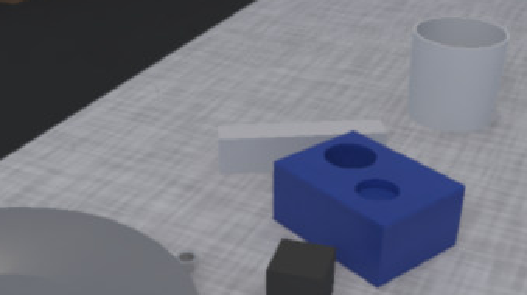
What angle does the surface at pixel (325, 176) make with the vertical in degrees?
approximately 90°

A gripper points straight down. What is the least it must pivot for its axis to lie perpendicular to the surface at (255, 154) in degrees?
approximately 90°

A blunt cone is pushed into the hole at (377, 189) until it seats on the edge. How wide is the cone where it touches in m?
approximately 0.020 meters

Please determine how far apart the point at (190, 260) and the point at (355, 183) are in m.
approximately 0.083 meters

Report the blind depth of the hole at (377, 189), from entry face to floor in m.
approximately 0.005 meters

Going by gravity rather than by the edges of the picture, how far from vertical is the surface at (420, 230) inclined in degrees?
approximately 0°

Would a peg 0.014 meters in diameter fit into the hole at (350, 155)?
yes

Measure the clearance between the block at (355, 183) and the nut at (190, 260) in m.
approximately 0.051 meters

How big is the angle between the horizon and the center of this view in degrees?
approximately 28°

